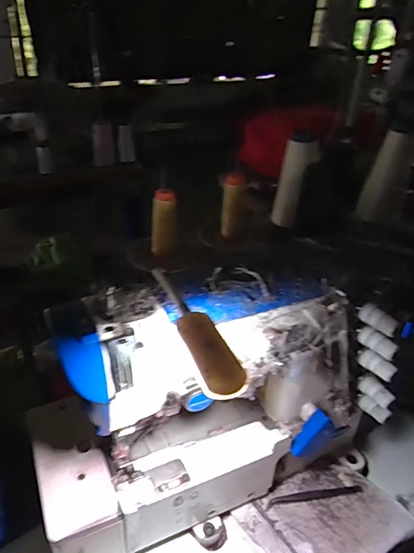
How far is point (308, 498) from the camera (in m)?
0.56
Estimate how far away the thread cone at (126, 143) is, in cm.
178.1
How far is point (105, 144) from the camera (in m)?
1.76
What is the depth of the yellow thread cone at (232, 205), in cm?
74.2
